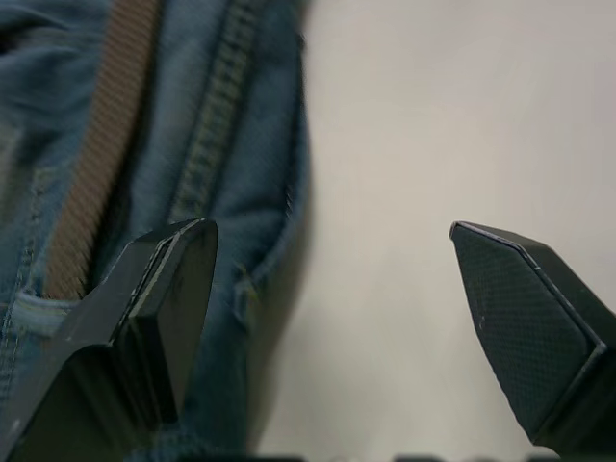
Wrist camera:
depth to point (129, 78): 15.6 cm
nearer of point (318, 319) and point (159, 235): point (159, 235)
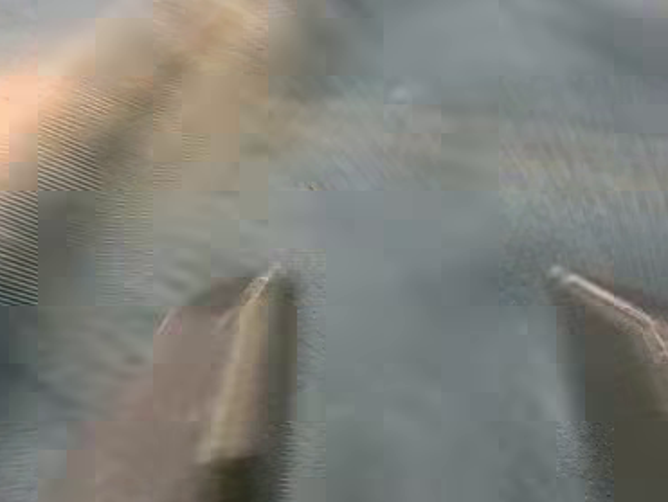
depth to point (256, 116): 18.4 cm
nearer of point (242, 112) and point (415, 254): point (415, 254)
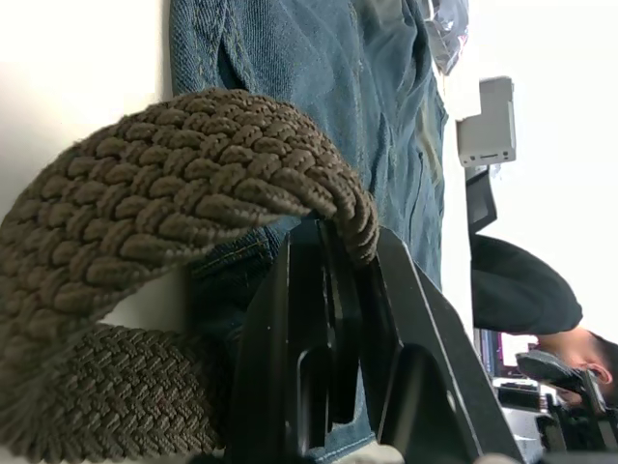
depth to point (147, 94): 9.9 cm
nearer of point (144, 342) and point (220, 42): point (144, 342)
